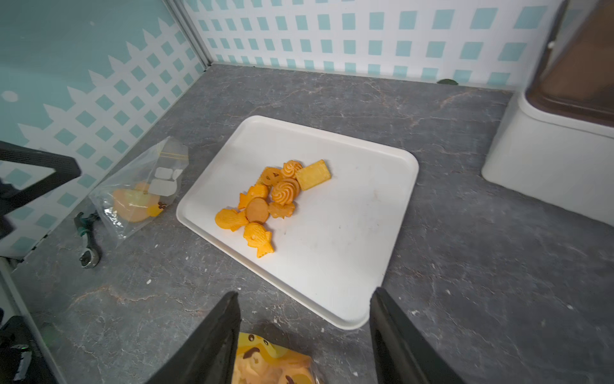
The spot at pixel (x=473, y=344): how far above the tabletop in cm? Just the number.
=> 0.0
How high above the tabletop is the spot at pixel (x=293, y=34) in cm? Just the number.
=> 6.3
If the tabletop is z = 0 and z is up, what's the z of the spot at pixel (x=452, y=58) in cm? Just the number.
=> 2.1
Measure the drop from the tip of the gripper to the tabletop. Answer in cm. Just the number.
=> 21.7
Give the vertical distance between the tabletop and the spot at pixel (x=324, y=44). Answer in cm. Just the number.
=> 4.3
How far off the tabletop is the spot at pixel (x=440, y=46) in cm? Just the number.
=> 4.2
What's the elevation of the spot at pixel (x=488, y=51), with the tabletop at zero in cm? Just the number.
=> 3.6
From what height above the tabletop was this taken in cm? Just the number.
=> 32.1
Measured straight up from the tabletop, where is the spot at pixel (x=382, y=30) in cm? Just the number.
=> 7.2
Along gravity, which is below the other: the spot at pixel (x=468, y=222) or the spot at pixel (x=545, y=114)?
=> spot at pixel (x=468, y=222)
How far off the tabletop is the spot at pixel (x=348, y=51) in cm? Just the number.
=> 2.7
